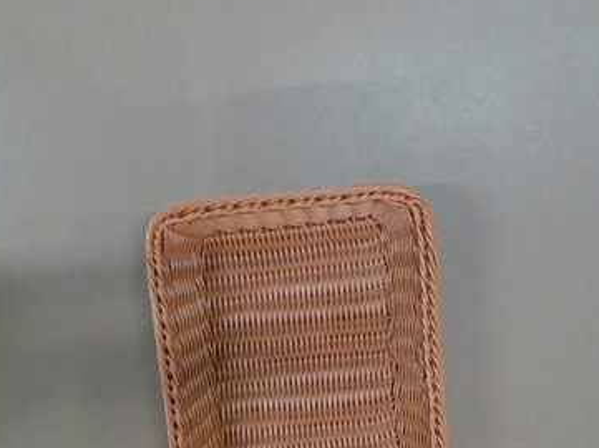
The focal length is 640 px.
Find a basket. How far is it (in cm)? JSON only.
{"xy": [296, 297], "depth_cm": 60.6}
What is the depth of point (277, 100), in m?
0.585
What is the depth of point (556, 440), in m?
0.624
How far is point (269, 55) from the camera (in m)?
0.580
